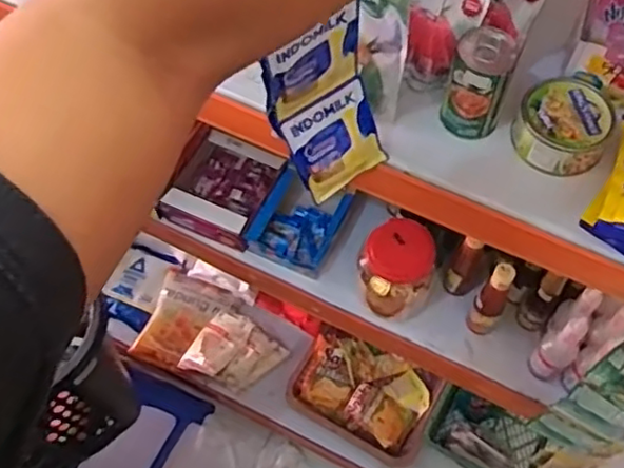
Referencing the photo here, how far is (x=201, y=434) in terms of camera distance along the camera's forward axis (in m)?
1.296

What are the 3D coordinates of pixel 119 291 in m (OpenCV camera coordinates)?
(-0.366, 0.110, 1.284)

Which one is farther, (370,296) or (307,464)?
(307,464)

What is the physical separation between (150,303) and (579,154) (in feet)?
3.057

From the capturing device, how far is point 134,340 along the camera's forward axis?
48.79 inches

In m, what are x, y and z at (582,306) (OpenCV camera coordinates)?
(0.323, 0.086, 0.773)

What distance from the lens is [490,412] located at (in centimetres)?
117.6

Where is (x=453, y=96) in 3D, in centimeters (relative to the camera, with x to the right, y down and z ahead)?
(11.9, -11.6, 55.0)

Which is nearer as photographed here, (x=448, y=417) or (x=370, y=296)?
(x=370, y=296)

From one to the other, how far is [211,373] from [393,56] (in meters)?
0.811

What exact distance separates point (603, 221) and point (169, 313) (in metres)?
0.916

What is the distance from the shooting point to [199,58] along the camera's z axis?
0.216 metres

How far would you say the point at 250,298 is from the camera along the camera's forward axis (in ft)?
4.103

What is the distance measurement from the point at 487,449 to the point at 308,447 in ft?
1.201

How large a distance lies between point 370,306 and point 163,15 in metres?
0.714

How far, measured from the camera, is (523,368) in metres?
0.865

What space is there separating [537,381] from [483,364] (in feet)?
0.238

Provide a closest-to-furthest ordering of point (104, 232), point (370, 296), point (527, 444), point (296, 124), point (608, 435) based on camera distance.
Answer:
point (104, 232), point (296, 124), point (608, 435), point (370, 296), point (527, 444)

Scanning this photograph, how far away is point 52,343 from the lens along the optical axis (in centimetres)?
19.2

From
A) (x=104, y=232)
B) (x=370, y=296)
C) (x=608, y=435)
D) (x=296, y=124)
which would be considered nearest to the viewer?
(x=104, y=232)

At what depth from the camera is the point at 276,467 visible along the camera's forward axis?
1279mm

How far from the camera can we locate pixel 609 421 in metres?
0.675
